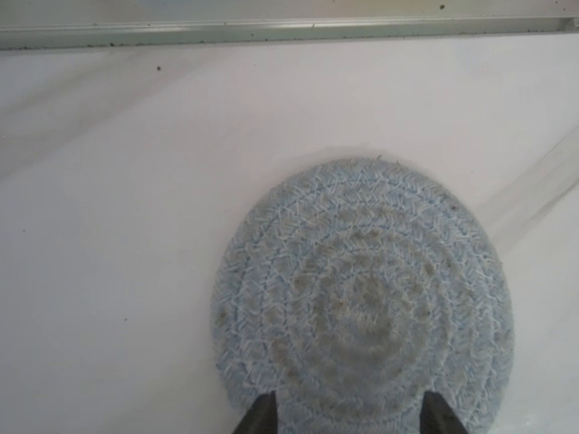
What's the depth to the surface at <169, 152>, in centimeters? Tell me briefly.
About 13.2cm.
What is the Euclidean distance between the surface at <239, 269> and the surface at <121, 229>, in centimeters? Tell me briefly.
roughly 4.1cm
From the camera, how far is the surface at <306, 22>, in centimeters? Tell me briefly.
Estimated at 15.6cm.
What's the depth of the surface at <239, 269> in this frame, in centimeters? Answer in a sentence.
The depth is 12.3cm.
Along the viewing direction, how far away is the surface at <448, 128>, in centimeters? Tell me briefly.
13.2cm from the camera.
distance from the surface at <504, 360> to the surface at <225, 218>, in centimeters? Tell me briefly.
Estimated: 11.3cm.
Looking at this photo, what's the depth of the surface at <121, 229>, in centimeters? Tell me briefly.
Estimated at 12.7cm.
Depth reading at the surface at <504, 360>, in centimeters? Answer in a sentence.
It's roughly 11.4cm from the lens.
